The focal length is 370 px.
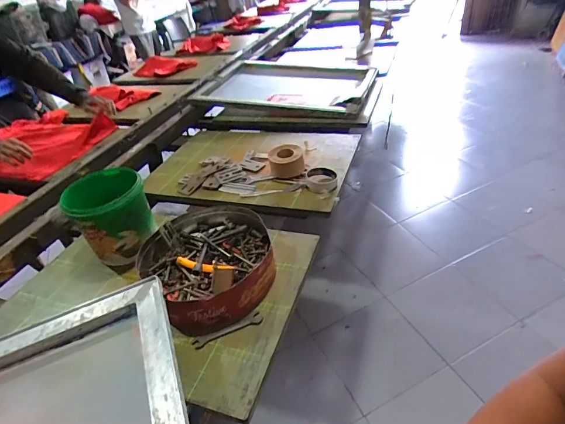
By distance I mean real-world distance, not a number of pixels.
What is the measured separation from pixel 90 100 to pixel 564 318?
6.984 ft

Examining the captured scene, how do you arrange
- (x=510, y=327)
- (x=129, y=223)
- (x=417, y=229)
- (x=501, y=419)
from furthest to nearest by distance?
(x=417, y=229) > (x=510, y=327) > (x=129, y=223) > (x=501, y=419)

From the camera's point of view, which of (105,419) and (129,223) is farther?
(129,223)

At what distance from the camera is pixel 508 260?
1.766m

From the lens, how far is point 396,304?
1.729 m

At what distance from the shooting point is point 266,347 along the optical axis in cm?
60.0

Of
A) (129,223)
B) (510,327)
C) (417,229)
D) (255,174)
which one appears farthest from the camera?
(417,229)

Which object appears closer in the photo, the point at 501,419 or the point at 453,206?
the point at 501,419

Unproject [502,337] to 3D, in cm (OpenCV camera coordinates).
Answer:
(90.7, 51.6, 153.0)

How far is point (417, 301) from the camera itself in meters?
1.716

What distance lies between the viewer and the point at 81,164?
118.2cm

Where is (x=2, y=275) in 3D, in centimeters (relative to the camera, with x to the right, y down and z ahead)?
(-61.9, 14.0, 81.7)

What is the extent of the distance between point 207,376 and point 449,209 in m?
1.975

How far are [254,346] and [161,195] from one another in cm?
59.8

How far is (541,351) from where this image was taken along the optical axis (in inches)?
59.34

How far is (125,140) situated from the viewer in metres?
1.298

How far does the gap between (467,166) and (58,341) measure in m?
2.592

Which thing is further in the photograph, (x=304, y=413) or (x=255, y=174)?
(x=304, y=413)

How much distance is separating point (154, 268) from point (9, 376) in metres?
0.287

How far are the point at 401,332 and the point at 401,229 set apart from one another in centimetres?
65.2

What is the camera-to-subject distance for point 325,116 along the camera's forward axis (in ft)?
4.392

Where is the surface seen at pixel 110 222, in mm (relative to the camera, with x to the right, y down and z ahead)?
(-349, 22, 752)

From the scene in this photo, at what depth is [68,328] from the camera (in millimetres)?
578
